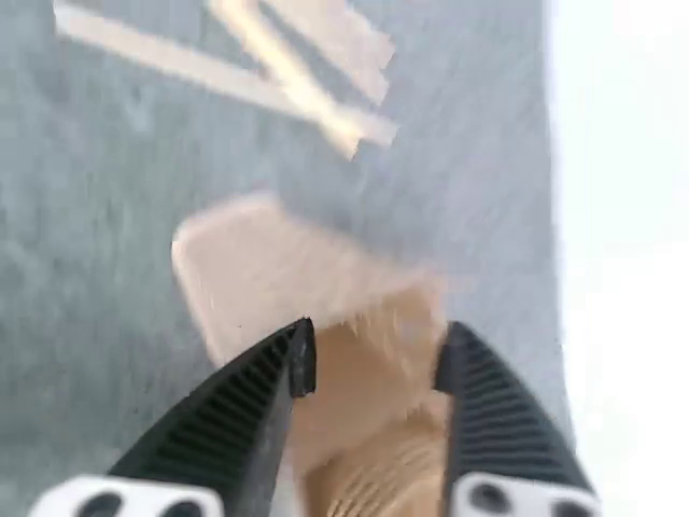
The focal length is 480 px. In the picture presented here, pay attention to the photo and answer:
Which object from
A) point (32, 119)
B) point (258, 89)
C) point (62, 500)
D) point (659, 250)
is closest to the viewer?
point (62, 500)

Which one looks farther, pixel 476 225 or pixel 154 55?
pixel 476 225

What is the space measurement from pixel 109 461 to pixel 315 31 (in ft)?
0.94

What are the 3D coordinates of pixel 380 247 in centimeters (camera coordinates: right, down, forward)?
(1.9, -0.9, 35.6)

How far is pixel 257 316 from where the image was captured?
0.32 meters

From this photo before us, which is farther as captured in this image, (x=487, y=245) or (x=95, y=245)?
(x=487, y=245)

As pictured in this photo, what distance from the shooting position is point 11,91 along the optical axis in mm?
225

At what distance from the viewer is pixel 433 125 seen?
0.35 meters

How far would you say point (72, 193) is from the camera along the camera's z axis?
24.9 cm

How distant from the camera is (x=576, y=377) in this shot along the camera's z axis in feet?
1.59

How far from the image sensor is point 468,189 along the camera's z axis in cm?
38.4

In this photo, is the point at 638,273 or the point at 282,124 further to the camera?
the point at 638,273

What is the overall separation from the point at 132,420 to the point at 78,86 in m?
0.19

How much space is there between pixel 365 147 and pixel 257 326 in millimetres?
140

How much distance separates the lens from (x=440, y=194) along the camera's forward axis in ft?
1.22

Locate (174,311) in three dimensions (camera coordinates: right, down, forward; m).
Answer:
(-0.107, 0.031, 0.291)

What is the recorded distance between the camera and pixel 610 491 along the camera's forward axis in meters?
0.51

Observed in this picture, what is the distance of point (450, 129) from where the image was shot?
0.36 m

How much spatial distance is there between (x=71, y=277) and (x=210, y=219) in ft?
0.26

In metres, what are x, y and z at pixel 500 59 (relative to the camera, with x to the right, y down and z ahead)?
(0.109, -0.150, 0.367)

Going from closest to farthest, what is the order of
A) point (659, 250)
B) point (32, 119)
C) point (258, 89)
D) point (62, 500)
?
point (62, 500), point (32, 119), point (258, 89), point (659, 250)

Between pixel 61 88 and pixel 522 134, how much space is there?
0.32 m

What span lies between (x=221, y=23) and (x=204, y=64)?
2.4 centimetres
